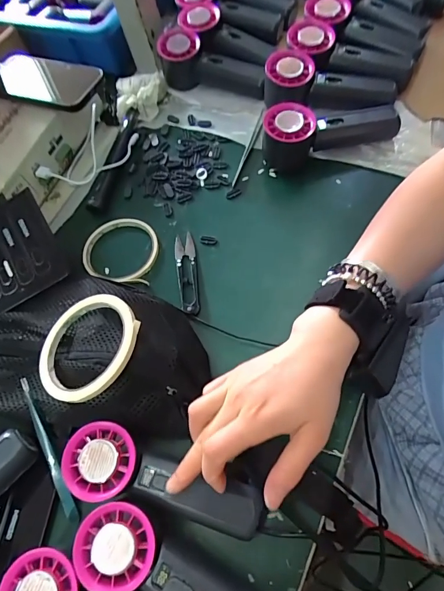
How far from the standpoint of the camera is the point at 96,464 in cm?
30.2

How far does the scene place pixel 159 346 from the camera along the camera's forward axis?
0.337 metres

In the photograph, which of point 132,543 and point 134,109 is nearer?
point 132,543

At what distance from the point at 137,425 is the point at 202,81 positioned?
455 millimetres

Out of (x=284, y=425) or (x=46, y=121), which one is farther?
(x=46, y=121)

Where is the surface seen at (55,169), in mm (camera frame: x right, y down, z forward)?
(-215, -162, 501)

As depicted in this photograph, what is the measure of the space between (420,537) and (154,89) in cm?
62.2

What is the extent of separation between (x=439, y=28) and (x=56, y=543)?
76.1 centimetres

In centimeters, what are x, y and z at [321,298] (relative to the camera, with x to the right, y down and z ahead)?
(8.0, 0.2, 31.1)

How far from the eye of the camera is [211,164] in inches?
19.09

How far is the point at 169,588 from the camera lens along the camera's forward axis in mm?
275

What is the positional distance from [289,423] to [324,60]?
451mm

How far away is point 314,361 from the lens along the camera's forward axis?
28.5 centimetres

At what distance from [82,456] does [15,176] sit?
13.05 inches

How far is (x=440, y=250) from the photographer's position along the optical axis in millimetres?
324

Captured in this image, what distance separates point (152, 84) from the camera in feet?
1.690

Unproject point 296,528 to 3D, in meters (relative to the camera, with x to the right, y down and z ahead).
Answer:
(0.060, 0.188, 0.312)

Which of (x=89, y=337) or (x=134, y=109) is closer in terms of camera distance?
(x=89, y=337)

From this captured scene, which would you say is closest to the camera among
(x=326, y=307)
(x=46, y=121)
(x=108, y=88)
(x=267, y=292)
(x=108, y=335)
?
(x=326, y=307)

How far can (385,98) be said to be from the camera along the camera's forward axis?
47.5 cm

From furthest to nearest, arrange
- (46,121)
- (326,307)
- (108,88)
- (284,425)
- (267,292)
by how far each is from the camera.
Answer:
(108,88) > (46,121) > (267,292) > (326,307) > (284,425)

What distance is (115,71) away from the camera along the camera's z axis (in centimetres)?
61.3

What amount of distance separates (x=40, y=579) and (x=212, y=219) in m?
0.359
